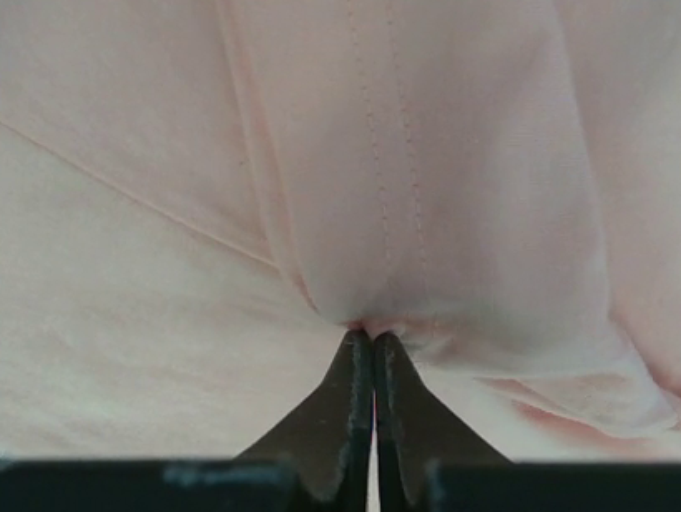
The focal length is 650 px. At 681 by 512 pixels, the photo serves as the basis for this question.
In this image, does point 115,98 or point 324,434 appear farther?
point 115,98

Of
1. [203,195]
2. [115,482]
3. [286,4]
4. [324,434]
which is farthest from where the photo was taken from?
[203,195]

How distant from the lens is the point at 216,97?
0.131 meters

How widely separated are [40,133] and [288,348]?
7.3 centimetres

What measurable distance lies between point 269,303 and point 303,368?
0.021m

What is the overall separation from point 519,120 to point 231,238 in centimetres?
6.8

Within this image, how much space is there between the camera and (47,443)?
6.82 inches

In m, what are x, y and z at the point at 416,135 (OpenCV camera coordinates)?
(0.016, -0.025, 0.133)

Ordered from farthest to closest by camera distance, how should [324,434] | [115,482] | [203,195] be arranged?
[203,195] > [324,434] > [115,482]

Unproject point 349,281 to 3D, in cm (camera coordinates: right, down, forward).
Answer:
(0.2, 0.6, 14.4)

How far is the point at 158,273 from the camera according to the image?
15.2 cm

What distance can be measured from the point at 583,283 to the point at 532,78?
4.9cm

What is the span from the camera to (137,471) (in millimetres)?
35

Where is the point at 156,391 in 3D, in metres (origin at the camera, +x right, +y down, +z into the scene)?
(-0.046, 0.034, 0.167)

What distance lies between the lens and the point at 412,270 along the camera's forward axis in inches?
5.62

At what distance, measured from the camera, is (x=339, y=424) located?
0.302ft

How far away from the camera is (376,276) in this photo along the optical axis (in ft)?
0.470

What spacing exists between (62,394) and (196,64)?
0.091m

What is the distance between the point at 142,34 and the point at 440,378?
0.333 feet

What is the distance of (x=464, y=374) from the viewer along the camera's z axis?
0.157 meters

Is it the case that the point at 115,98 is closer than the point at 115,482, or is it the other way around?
the point at 115,482

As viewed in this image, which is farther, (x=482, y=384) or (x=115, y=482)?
(x=482, y=384)

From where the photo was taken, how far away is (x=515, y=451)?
0.583ft
